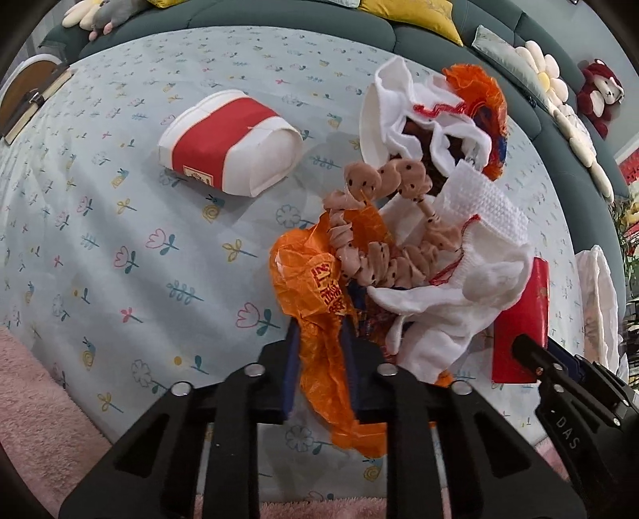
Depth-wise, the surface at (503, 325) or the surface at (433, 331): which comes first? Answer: The surface at (433, 331)
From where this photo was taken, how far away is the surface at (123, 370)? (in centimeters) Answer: 10.4 cm
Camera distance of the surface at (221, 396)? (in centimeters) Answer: 6.2 cm
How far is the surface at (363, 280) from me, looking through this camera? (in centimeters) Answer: 12.2 cm
